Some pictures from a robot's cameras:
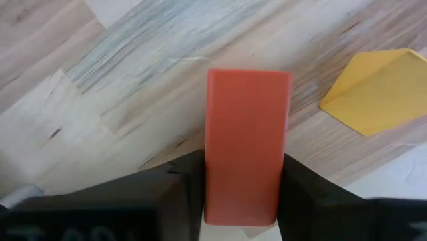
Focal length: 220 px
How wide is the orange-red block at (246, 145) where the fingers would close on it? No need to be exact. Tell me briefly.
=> I'd estimate 3 cm.
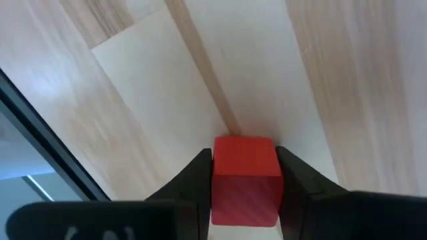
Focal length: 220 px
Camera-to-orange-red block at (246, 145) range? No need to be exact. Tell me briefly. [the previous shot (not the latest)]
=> Depth: 9 cm.
